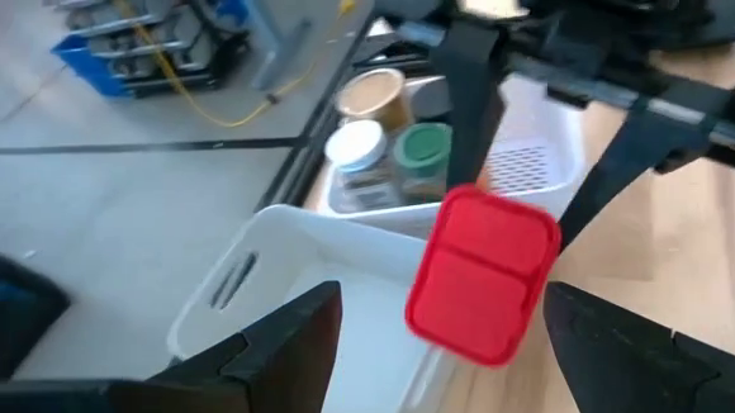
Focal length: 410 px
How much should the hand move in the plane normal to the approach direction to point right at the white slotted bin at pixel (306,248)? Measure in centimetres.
left 10.7 cm and down 9.1 cm
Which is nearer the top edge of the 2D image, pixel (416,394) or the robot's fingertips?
the robot's fingertips
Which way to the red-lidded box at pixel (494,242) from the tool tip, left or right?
right
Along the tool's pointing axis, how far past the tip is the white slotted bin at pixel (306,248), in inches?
10.2 in
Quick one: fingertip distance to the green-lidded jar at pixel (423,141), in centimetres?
19.5 cm
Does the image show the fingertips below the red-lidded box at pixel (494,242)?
yes
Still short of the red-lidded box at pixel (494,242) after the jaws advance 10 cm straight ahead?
no
